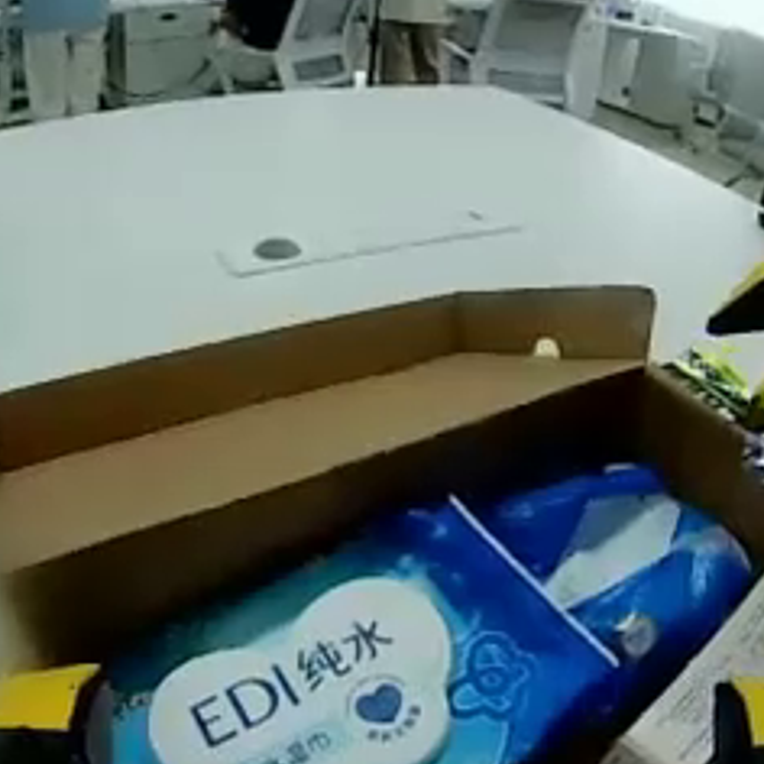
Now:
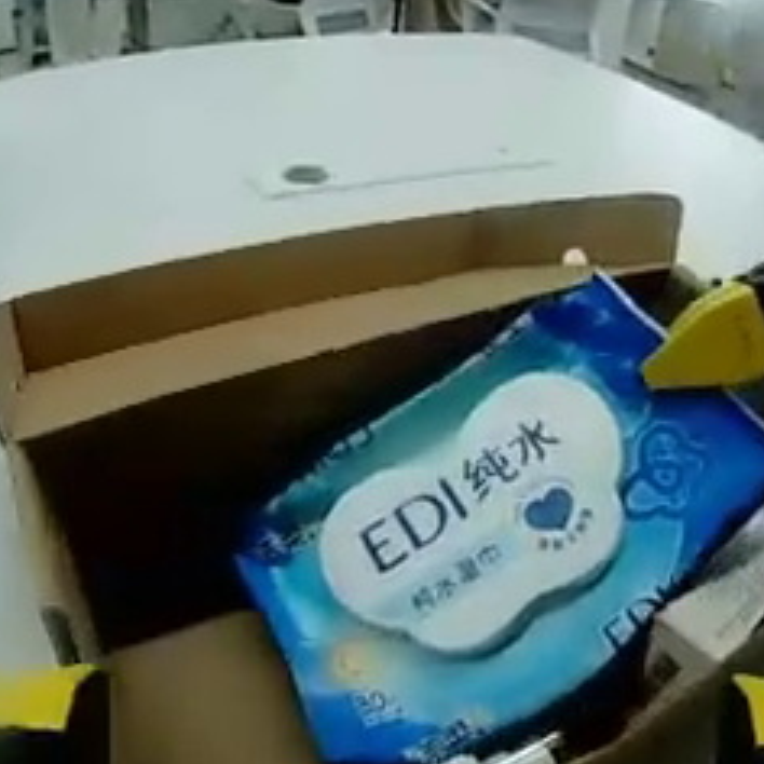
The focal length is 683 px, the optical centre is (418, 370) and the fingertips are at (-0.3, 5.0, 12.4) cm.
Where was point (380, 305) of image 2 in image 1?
[354, 399]
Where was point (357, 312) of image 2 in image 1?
[329, 414]
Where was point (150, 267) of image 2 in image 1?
[122, 364]
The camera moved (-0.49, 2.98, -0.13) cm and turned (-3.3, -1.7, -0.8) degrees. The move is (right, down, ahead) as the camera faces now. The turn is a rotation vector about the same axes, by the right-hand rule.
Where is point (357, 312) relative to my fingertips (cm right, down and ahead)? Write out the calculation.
Same point in image 1: (329, 414)
Lens distortion: small
With the camera's turn undone = (329, 414) rotated by (3.3, 1.7, 0.8) degrees = (349, 373)
Parallax in y = 373 - 312 = 61 px
Pixels from centre = 373 - 370 = 3 px
Depth = (focal length * move down - pixels from centre * move ahead) / parallax = (683 * 2.98 - 3 * (-0.13)) / 61 = (2035.34 - (-0.39)) / 61 = 2035.73 / 61 = 33.4 cm
Right of the camera = (x - centre x) * depth / focal length = (357 - 418) * 33.4 / 683 = -3.0 cm
Down from the camera = (y - centre y) * depth / focal length = (312 - 370) * 33.4 / 683 = -2.8 cm
Offset = (right, down, depth) - fingertips = (-3.0, -2.8, 33.4) - (-0.3, 5.0, 12.4) = (-2.7, -7.8, 21.0) cm
Between the fingers? no
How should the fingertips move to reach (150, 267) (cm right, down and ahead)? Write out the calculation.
Same point in image 1: (122, 364)
Lens distortion: too large to triangulate
Depth ~ 33.2 cm
Right of the camera ~ -13.9 cm
Down from the camera ~ -5.4 cm
Offset = (right, down, depth) - fingertips = (-13.9, -5.4, 33.2) - (-0.3, 5.0, 12.4) = (-13.6, -10.4, 20.8) cm
Between the fingers? no
